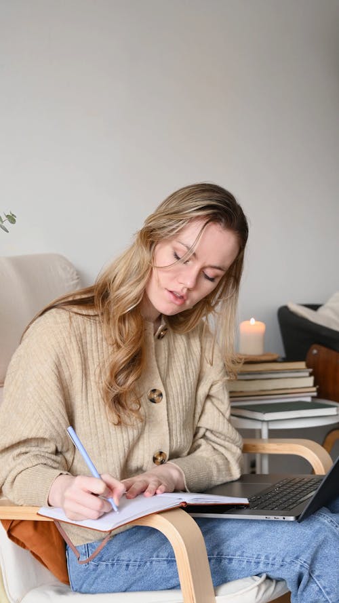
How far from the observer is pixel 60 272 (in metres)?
1.77

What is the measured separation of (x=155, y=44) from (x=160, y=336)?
1.22 m

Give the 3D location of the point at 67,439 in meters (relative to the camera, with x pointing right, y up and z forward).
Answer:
(-0.17, -0.23, 1.17)

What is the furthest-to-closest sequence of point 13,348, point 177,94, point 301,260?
1. point 301,260
2. point 177,94
3. point 13,348

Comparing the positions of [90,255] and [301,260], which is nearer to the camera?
[90,255]

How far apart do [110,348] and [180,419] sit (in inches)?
7.7

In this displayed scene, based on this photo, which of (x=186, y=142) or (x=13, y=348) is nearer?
(x=13, y=348)

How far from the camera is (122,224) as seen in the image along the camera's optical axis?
7.04 ft

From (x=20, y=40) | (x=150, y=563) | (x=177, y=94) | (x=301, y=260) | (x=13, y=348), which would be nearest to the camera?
(x=150, y=563)

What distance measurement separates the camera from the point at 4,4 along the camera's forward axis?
1.88 meters

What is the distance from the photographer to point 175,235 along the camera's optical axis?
4.14 ft

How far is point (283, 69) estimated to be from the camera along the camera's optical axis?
8.77 ft

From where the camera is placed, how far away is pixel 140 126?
7.20 ft

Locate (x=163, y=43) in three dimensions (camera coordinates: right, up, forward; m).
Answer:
(-0.02, 0.81, 2.27)

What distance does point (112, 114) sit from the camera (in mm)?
2113

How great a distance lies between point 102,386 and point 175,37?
1471mm

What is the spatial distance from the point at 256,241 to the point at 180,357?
1264mm

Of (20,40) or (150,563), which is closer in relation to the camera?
(150,563)

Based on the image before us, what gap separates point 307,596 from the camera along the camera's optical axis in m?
1.06

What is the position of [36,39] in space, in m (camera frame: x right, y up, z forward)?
(-0.36, 0.71, 1.94)

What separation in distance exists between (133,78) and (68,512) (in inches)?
60.6

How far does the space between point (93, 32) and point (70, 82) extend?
0.18 meters

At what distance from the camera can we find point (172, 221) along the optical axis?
1.26m
